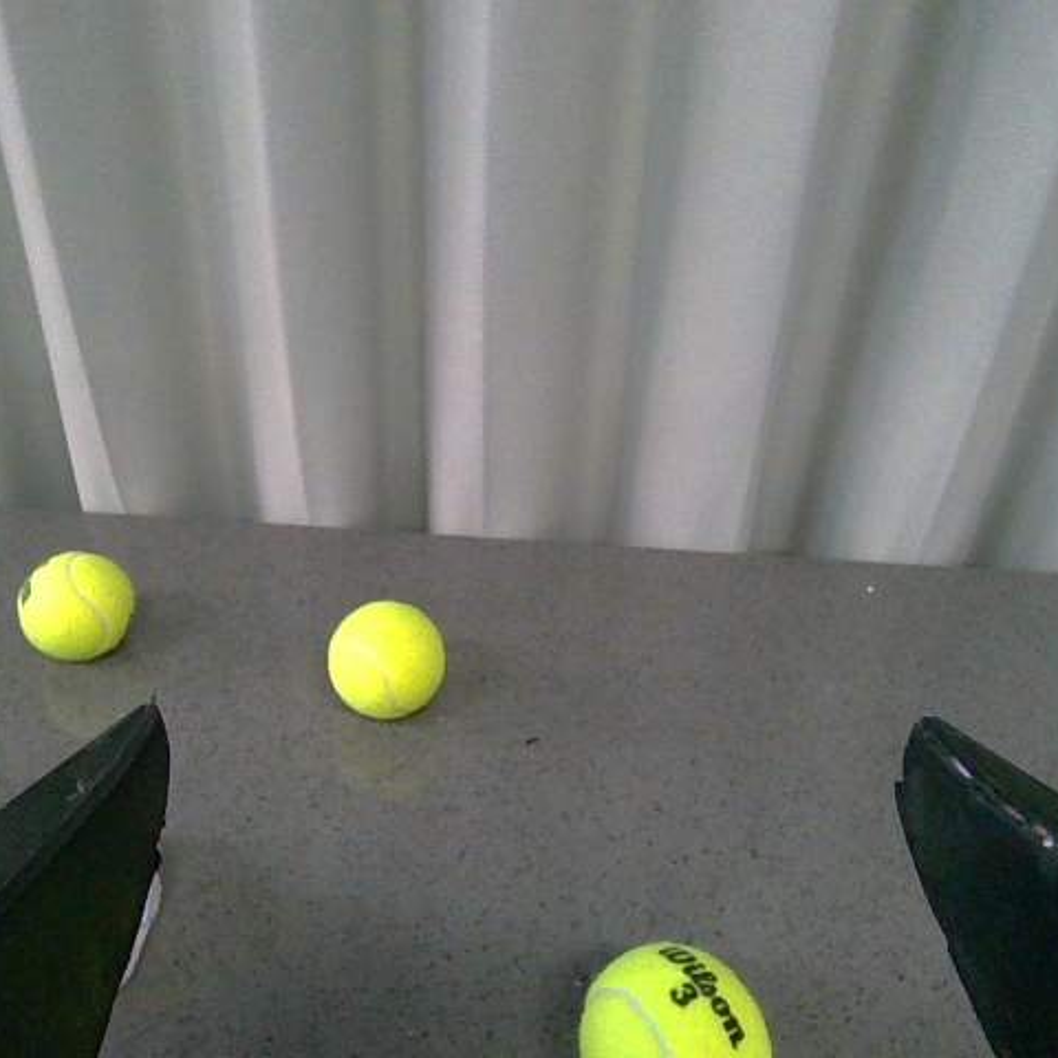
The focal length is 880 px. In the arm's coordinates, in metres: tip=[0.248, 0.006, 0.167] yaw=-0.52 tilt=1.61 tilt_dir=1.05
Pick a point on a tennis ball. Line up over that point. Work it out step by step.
Tennis ball: pixel (664, 1001)
Where the gripper would land: below the image
Gap right in the image: about 0.063 m
Gap up in the image: about 0.120 m
Image right, in the arm's axes = (cos(yaw), sin(yaw)) = (cos(-0.52), sin(-0.52)) = (0.868, -0.497)
Image up, in the arm's axes = (-sin(yaw), cos(yaw)) = (0.497, 0.868)
Move = gap right * image right + gap up * image up = 0.063 * (0.868, -0.497) + 0.120 * (0.497, 0.868) = (0.114, 0.073) m
New position = tip + move = (0.248, 0.006) + (0.114, 0.073) = (0.362, 0.079) m
Distance to move = sqrt(0.114^2 + 0.073^2) = 0.135 m
Lined up before moving (within 0.02 m)? 0.135 >= 0.02, so no
